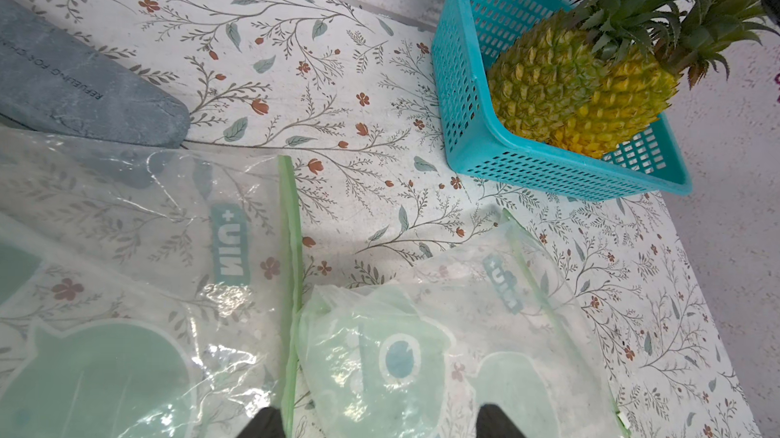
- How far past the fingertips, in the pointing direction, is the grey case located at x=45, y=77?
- Roughly 17.6 cm.
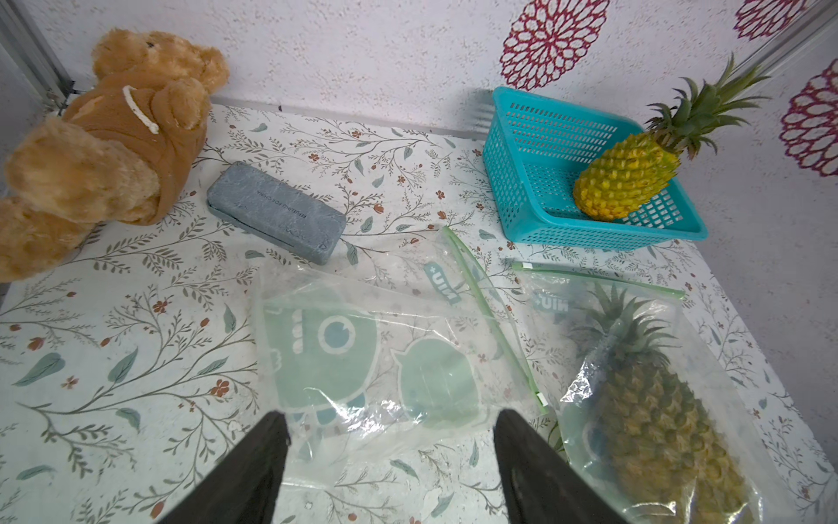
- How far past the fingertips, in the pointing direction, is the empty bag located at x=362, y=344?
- Roughly 20.6 cm.
